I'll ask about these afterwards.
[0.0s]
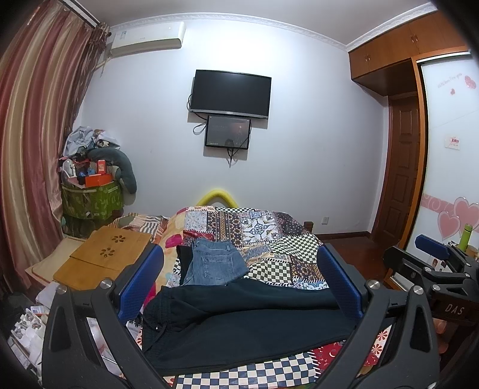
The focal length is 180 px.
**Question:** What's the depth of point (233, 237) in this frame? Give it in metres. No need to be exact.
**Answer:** 0.9 m

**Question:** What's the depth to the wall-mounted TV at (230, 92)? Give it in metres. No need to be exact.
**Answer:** 1.5 m

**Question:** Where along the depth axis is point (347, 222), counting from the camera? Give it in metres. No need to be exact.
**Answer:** 2.1 m

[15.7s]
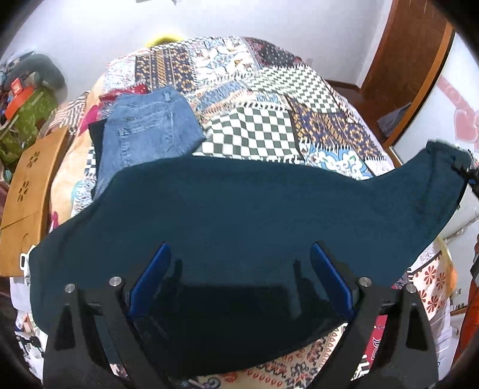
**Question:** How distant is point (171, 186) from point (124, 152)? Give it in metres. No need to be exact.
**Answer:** 0.2 m

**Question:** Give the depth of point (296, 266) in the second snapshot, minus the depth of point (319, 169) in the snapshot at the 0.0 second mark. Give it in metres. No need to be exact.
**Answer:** -1.7 m

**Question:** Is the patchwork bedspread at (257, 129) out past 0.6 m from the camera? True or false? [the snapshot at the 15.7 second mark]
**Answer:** false

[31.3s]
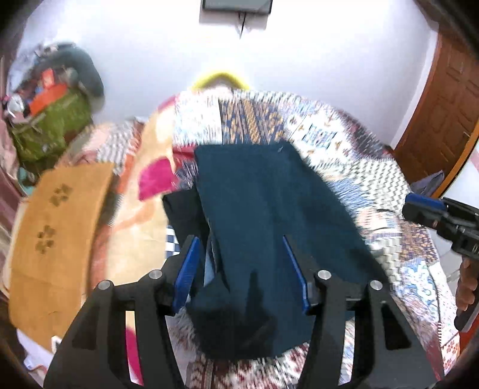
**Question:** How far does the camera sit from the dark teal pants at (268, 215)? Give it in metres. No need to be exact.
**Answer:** 0.2 m

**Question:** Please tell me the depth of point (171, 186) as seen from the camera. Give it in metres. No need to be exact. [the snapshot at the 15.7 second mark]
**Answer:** 0.2 m

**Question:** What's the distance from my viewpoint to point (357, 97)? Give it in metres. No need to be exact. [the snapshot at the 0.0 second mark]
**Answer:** 1.7 m

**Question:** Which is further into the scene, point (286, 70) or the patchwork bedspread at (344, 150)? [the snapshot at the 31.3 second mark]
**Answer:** point (286, 70)

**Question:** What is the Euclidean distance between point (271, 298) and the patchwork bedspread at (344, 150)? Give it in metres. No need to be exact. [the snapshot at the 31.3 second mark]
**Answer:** 0.5 m

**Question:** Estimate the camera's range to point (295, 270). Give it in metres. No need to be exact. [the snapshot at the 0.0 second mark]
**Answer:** 0.6 m

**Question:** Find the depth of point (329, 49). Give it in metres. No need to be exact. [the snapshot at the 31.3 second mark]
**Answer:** 0.9 m

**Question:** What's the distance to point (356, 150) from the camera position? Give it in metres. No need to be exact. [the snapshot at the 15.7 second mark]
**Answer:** 0.4 m

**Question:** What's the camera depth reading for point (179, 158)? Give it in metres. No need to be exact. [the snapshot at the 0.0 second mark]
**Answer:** 1.7 m

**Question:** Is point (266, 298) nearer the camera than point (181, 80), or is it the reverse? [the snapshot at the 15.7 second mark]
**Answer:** point (266, 298)

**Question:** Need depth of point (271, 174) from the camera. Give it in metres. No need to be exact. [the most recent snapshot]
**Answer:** 0.3 m

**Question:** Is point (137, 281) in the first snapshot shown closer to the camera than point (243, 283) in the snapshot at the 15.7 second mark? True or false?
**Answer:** true

